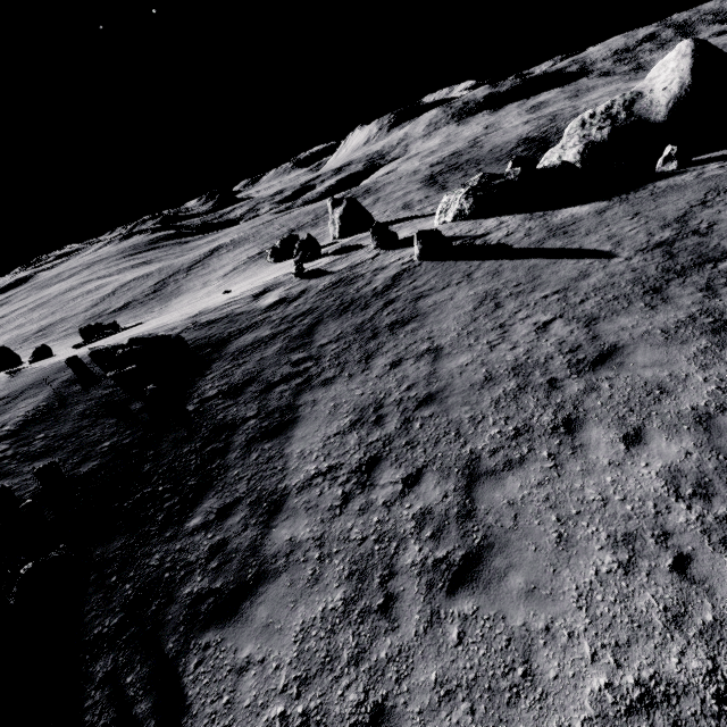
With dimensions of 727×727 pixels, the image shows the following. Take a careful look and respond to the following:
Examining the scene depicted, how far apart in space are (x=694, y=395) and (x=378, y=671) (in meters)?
7.42

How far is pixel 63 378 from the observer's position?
14.4m

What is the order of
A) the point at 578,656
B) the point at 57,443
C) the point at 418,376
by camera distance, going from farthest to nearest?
the point at 57,443 → the point at 418,376 → the point at 578,656

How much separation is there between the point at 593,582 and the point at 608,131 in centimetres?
3000

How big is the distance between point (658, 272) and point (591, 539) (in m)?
9.08

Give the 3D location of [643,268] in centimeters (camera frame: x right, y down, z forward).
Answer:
(851, -288, 1105)

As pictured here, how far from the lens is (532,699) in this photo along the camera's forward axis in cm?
432

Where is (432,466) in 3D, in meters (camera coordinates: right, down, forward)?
(1.41, 2.10, 7.44)

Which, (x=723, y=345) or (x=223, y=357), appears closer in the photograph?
(x=723, y=345)

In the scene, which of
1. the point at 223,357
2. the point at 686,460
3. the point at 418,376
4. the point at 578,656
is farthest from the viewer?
the point at 223,357

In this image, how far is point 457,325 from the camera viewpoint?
37.5ft

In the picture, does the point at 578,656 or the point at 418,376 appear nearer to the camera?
the point at 578,656

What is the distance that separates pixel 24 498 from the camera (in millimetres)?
9133

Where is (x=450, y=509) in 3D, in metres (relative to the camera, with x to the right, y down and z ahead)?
(1.57, 2.64, 6.58)

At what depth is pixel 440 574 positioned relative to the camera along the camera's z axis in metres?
5.75

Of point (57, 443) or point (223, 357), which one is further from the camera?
point (223, 357)

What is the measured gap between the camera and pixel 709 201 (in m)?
13.5

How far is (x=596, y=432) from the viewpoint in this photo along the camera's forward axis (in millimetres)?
6980

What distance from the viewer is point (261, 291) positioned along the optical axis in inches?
826

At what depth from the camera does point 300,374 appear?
38.4 feet

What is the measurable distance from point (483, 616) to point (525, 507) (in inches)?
74.4

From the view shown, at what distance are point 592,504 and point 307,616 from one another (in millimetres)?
4948

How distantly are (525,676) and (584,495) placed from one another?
9.35 feet
